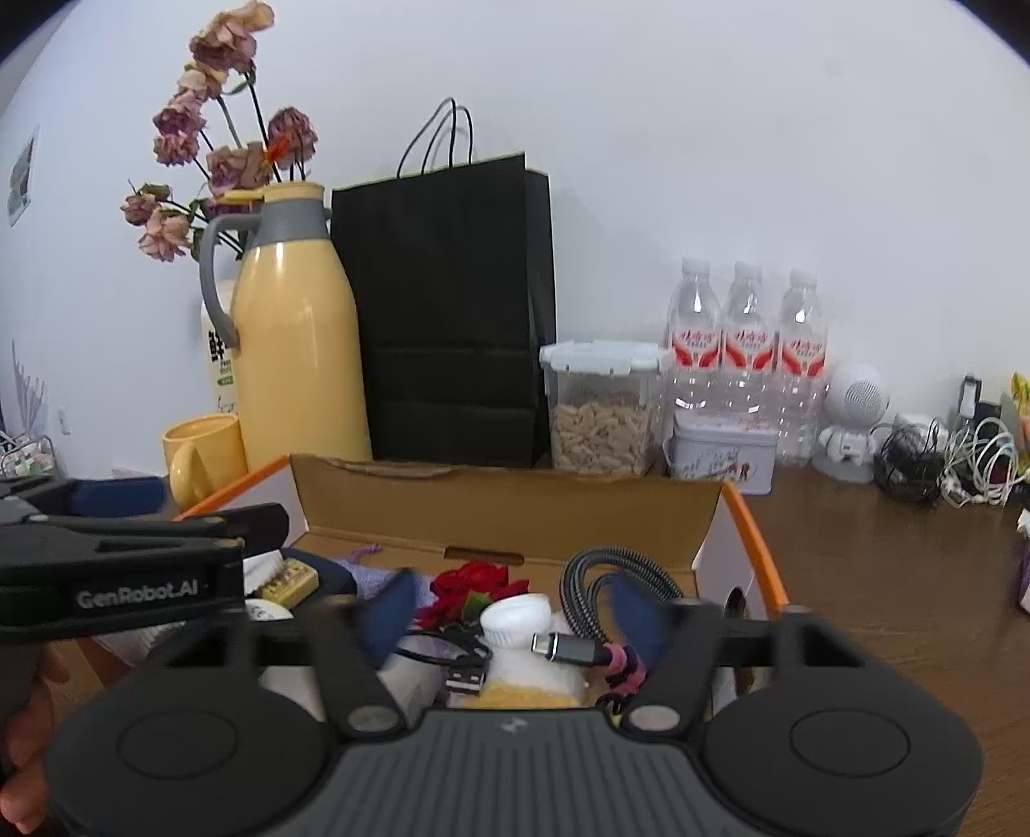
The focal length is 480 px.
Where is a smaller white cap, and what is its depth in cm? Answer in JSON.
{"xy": [799, 277], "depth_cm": 43.3}
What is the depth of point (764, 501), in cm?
41.7
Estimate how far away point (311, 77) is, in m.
0.504
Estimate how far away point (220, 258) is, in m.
0.667
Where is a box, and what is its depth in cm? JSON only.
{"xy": [606, 387], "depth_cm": 43.6}
